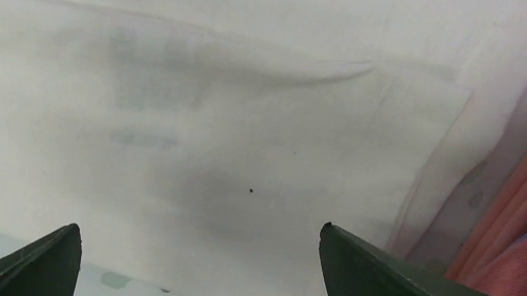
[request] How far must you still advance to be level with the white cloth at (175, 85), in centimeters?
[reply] Projected onto the approach axis, the distance from the fingertips to the white cloth at (175, 85) comes to 6.0 cm.
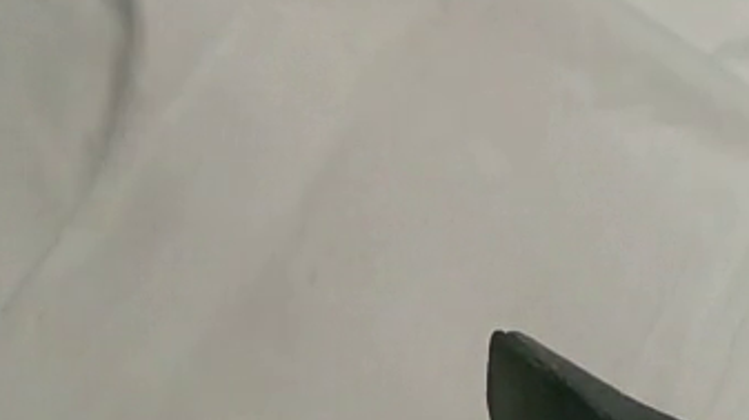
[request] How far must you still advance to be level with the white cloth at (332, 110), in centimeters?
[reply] Projected onto the approach axis, the distance from the fingertips to the white cloth at (332, 110) comes to 19.3 cm.
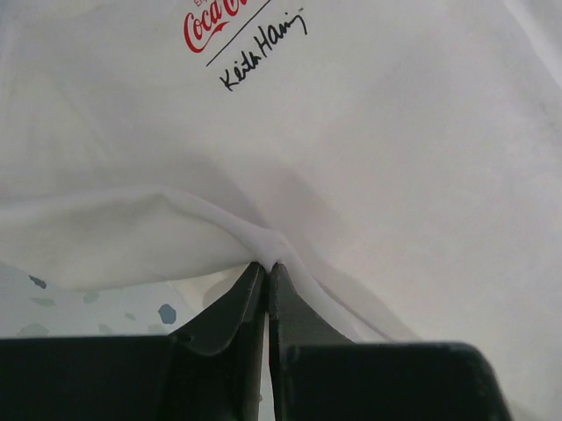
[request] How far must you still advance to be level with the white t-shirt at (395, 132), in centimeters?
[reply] Projected onto the approach axis, the distance from the fingertips to the white t-shirt at (395, 132) comes to 11.2 cm.
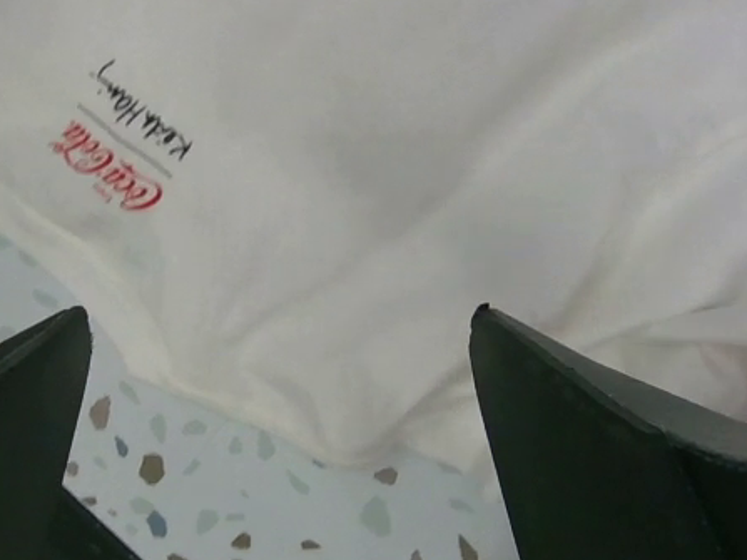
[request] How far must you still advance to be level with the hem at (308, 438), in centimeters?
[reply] Projected onto the approach axis, the distance from the fingertips to the hem at (308, 438) comes to 4.9 cm.
